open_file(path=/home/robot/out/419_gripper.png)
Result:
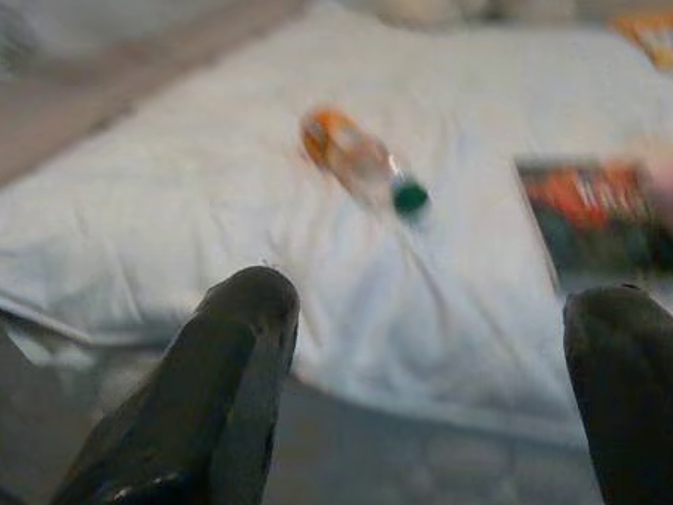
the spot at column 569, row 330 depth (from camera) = 9.8 cm.
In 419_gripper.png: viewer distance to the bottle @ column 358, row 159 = 59.0 cm.
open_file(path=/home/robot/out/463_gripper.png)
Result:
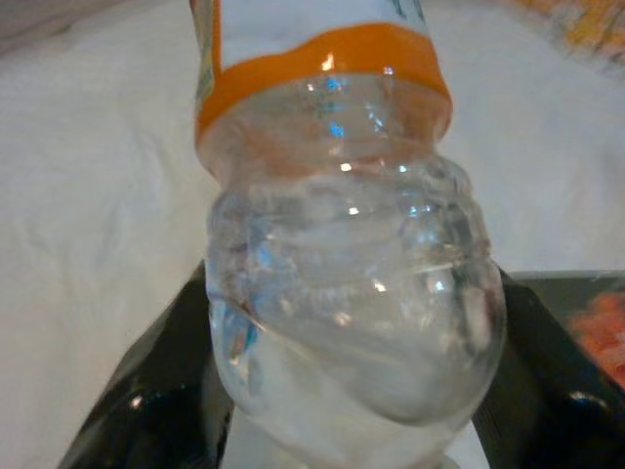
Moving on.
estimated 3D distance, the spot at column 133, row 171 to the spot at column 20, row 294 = 12.4 cm.
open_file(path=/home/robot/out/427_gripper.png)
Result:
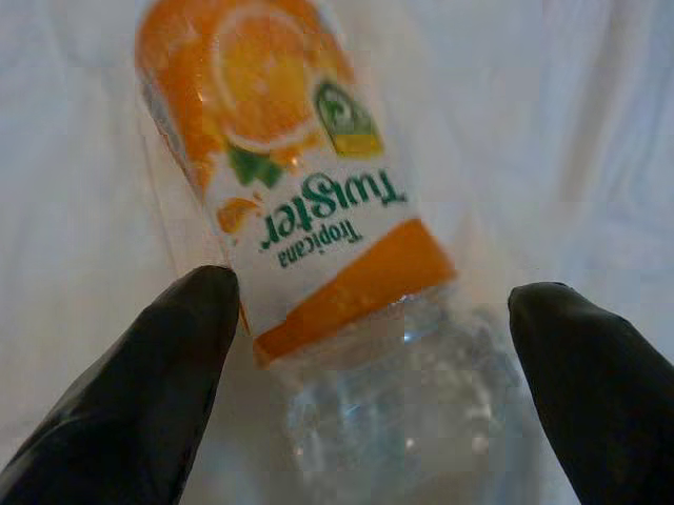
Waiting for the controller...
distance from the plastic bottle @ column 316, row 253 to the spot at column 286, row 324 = 1.8 cm.
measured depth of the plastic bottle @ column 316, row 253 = 9.6 cm.
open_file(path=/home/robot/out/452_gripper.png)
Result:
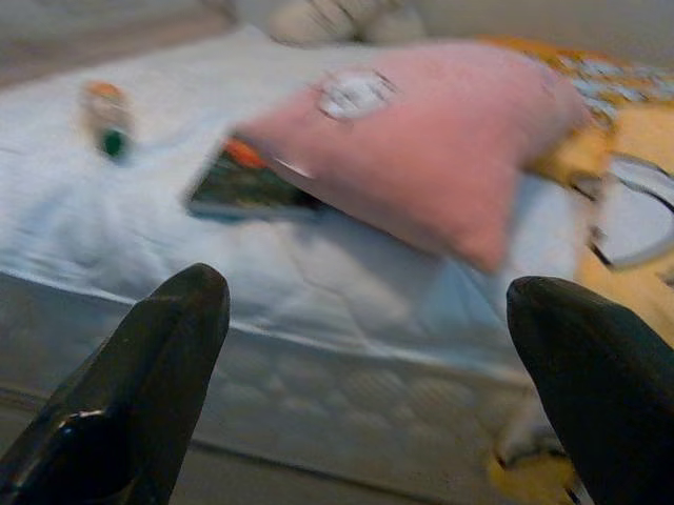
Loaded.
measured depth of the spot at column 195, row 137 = 60.6 cm.
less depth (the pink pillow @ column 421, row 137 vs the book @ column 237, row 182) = The pink pillow.
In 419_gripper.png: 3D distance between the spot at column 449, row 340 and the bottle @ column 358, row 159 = 21.1 cm.
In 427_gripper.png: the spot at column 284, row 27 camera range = 10.9 cm.
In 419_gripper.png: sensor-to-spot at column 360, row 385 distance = 46.3 cm.
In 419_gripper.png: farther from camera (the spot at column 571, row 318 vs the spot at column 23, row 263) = The spot at column 23, row 263.
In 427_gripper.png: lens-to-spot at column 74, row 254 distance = 13.6 cm.
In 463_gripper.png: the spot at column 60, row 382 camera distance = 17.7 cm.
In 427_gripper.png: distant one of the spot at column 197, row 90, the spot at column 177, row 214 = The spot at column 177, row 214.
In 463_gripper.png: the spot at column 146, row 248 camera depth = 24.0 cm.
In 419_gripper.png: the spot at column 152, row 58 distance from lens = 92.1 cm.
